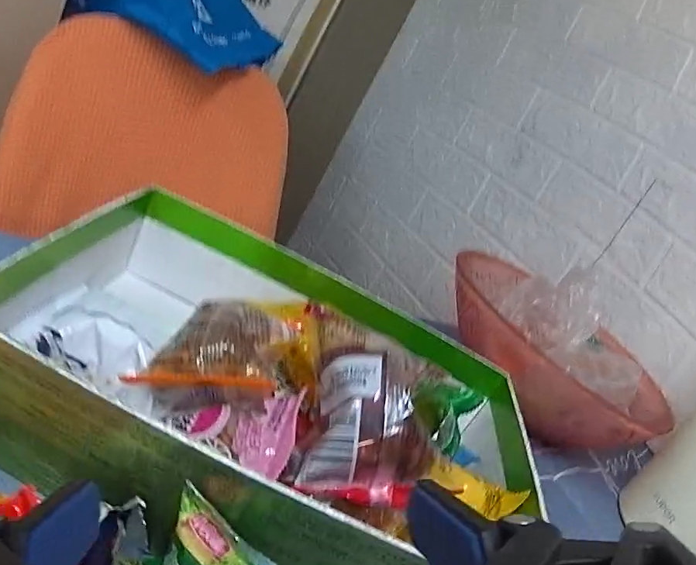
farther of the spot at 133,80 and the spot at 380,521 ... The spot at 133,80.
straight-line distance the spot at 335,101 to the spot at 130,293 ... 0.804 metres.
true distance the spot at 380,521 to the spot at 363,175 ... 0.876 metres.
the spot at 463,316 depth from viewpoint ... 0.484 metres.
